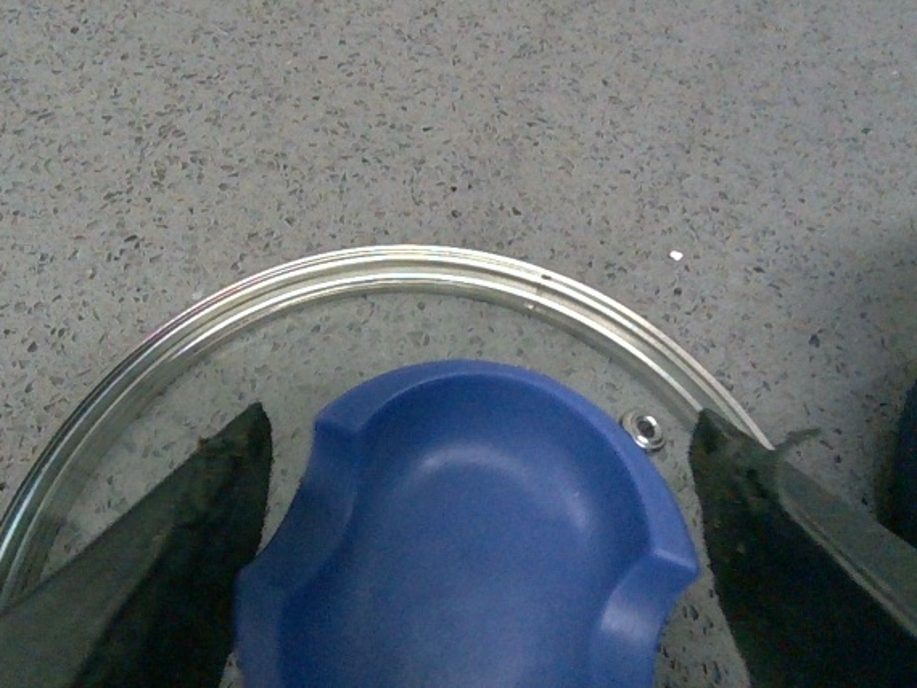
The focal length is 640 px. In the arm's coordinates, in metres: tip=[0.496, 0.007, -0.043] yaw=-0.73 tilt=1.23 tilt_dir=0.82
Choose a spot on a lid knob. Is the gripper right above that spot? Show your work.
Lid knob: pixel (467, 561)
Going straight down, the gripper lands at: (480, 428)
Gap right in the image ~ -0.003 m
Gap up in the image ~ -0.020 m
Image right, in the arm's axes = (cos(yaw), sin(yaw)) = (cos(-0.73), sin(-0.73)) = (0.745, -0.667)
Image up, in the arm's axes = (-sin(yaw), cos(yaw)) = (0.667, 0.745)
Move = gap right * image right + gap up * image up = -0.003 * (0.745, -0.667) + (-0.020) * (0.667, 0.745) = (-0.016, -0.013) m
New position = tip + move = (0.496, 0.007) + (-0.016, -0.013) = (0.480, -0.006) m
Length of the move = sqrt((-0.016)**2 + (-0.013)**2) = 0.021 m
Lined up (within 0.02 m)? 0.021 >= 0.02, so no
